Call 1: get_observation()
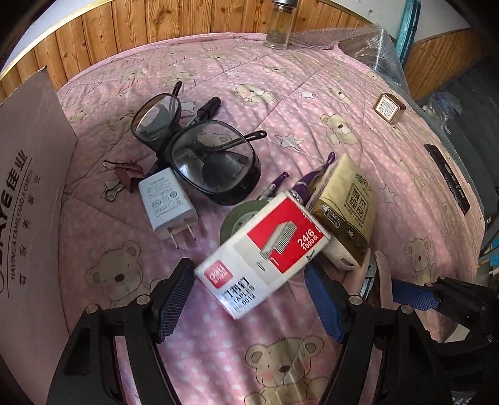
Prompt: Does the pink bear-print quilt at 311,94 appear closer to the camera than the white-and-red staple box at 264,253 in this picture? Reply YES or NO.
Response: NO

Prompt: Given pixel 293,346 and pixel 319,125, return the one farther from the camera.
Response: pixel 319,125

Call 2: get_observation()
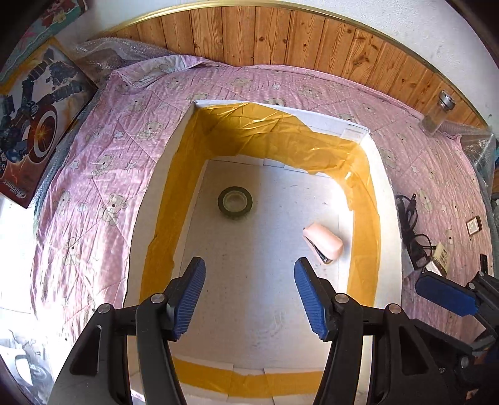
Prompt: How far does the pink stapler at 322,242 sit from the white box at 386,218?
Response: ~0.090 m

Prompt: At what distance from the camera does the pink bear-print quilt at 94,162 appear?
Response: ~0.309 m

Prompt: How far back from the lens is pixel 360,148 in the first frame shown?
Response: ~0.201 m

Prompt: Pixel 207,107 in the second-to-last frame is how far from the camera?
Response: ~0.188 m

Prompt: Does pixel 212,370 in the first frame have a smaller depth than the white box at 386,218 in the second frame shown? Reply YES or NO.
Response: YES

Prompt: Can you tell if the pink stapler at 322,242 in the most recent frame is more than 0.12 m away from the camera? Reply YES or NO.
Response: YES

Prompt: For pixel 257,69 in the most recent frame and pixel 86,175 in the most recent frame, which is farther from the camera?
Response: pixel 257,69 in the most recent frame

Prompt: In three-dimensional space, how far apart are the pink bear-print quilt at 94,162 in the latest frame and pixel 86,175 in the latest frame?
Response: ~0.034 m

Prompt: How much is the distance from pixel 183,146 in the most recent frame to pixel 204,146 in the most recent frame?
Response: ~0.068 m

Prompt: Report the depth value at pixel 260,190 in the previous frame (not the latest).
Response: ~0.154 m

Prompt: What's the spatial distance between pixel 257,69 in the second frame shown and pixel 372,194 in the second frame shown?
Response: ~0.505 m

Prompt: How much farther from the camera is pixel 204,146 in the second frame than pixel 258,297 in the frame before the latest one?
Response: 0.173 m

